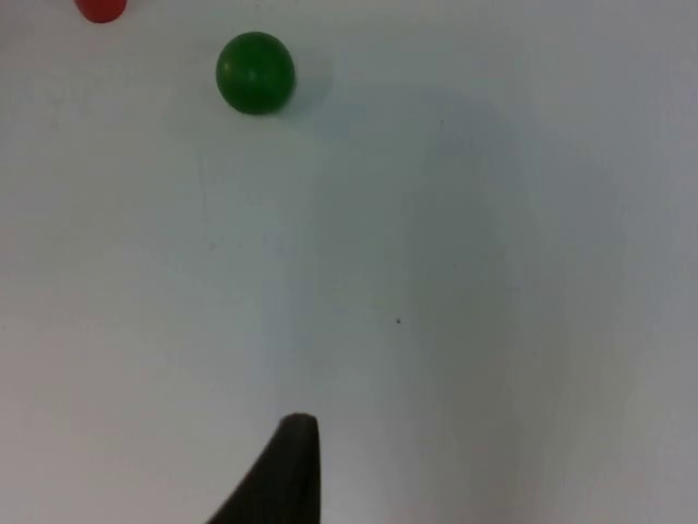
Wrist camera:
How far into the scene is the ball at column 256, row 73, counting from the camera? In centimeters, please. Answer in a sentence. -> The ball at column 256, row 73 has a depth from the camera of 35.0 centimeters.
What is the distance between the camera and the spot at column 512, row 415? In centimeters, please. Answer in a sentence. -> The range from the camera to the spot at column 512, row 415 is 33.7 centimeters.
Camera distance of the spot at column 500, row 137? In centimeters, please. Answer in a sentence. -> The estimated depth of the spot at column 500, row 137 from the camera is 37.5 centimeters.
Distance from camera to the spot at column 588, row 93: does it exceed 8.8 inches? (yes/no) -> Yes.
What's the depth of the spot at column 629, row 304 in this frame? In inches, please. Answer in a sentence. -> The camera is separated from the spot at column 629, row 304 by 13.7 inches.
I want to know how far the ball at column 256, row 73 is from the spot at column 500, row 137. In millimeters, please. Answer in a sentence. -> Measured in 3D, the distance from the ball at column 256, row 73 to the spot at column 500, row 137 is 138 millimeters.
